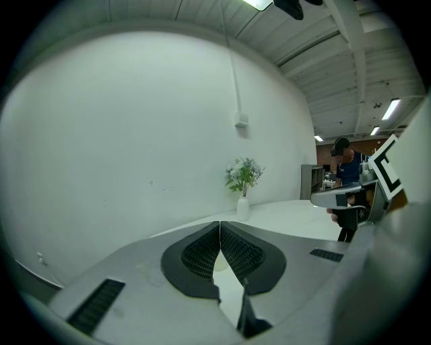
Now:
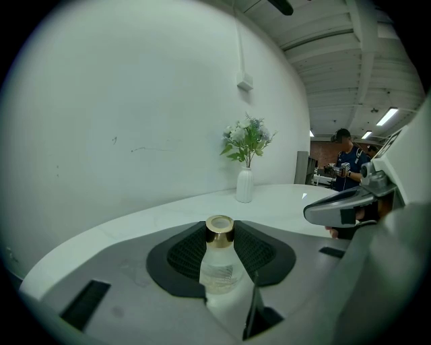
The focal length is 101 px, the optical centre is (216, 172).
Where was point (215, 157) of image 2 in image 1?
[221, 187]
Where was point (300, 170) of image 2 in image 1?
[305, 182]
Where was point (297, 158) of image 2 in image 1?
[301, 171]
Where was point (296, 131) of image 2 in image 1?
[298, 145]
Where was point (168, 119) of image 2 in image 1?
[186, 166]
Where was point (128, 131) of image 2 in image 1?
[159, 177]
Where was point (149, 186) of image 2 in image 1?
[176, 212]
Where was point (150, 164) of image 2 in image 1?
[176, 198]
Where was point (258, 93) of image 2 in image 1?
[255, 124]
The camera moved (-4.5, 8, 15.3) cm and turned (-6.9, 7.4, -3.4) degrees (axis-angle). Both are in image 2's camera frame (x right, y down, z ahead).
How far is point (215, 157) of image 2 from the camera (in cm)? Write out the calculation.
Match in image 1: (221, 187)
Lens distortion: small
With the camera's turn undone = (221, 187) rotated by (6.9, -7.4, 3.4) degrees = (207, 175)
Shift in y = 175 − 157 = 18 px
Pixels from centre = 175 − 172 = 3 px
Depth = (focal length × move down − pixels from centre × move ahead) / shift = (101 × 8 − 3 × 15.3) / 18 = (808 − 45.9) / 18 = 762.1 / 18 = 42.3 cm
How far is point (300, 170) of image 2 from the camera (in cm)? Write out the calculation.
Match in image 1: (305, 182)
Lens distortion: too large to triangulate
Estimated depth ≈ 99.1 cm
